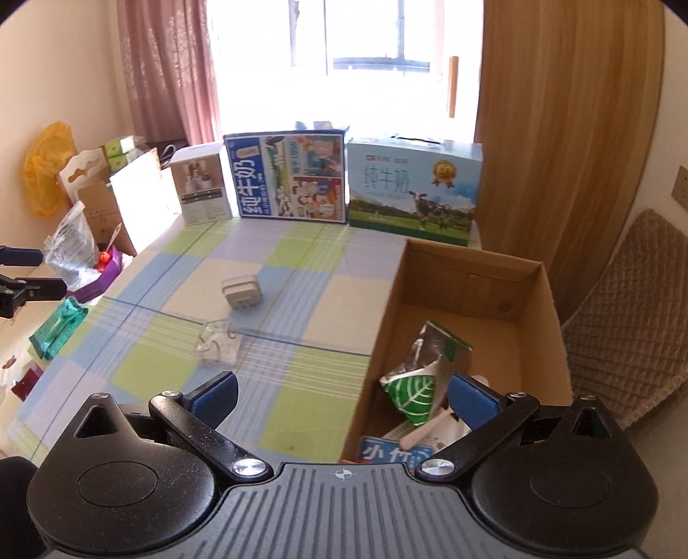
1. Of the two, the blue pack at (389, 454) and the charger plug at (240, 293), which is closest to the camera?
blue pack
2. Of the two, the crumpled green-and-white leaf-printed carton at (424, 379) and the open cardboard box at (469, 275), which is closest to the camera?
crumpled green-and-white leaf-printed carton
3. Of the two, the surface at (501, 437) and the surface at (354, 349), which is closest to the camera?
surface at (501, 437)
4. Of the two, the surface at (194, 74) and the surface at (238, 329), which is closest to the camera?
surface at (238, 329)
